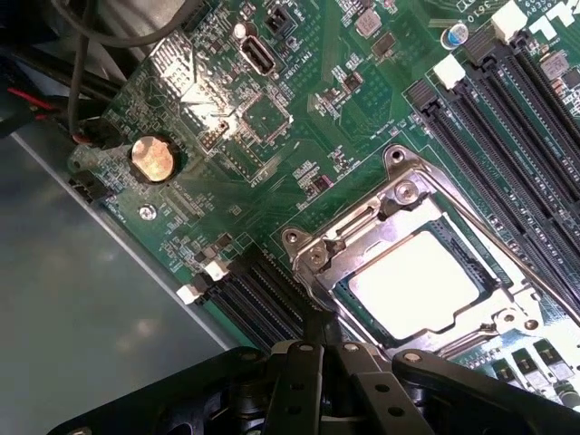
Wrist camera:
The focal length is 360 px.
How far does the green motherboard at column 272, row 118 sit from the square silvery metal cpu cover at column 413, row 271 in inches? -> 3.3
Would a 1.7 in slot accommodate the copper-coloured coin battery widthwise? (yes/no) -> yes
Estimate depth: the square silvery metal cpu cover. In inches, please. -> 5.7
how far away is the copper-coloured coin battery from the camera in this shot
In inches, please. -> 6.0
